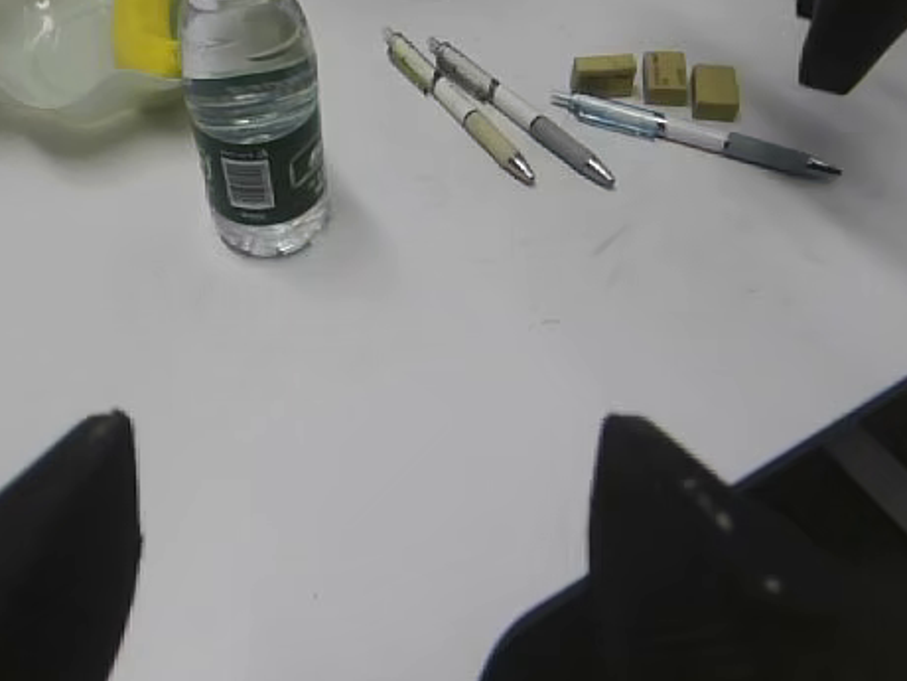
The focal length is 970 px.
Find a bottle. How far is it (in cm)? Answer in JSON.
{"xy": [249, 62], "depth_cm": 38.8}
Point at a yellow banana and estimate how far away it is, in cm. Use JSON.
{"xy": [144, 42], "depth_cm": 52.3}
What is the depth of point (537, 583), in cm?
35.6
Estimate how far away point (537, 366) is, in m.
0.419
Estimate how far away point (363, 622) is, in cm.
34.9
